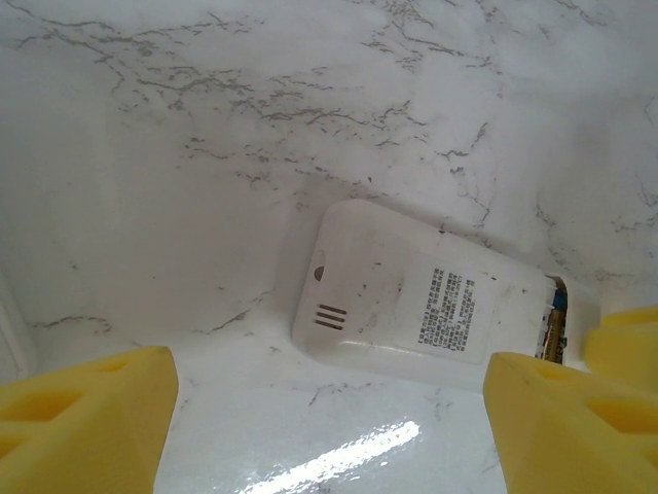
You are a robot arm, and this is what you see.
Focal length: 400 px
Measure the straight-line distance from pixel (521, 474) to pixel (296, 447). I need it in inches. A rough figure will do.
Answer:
About 3 in, straight-line.
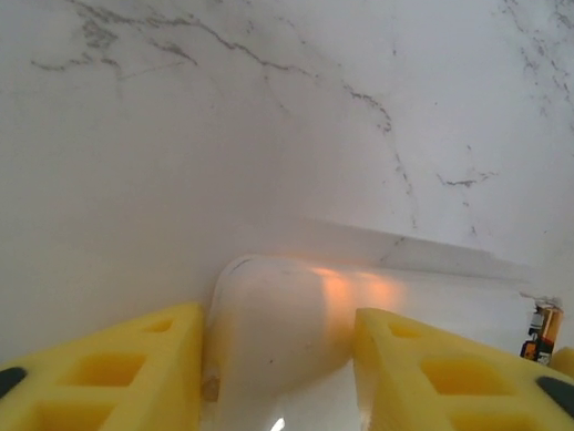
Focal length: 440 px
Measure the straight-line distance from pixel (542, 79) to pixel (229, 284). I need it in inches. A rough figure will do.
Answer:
About 5 in, straight-line.
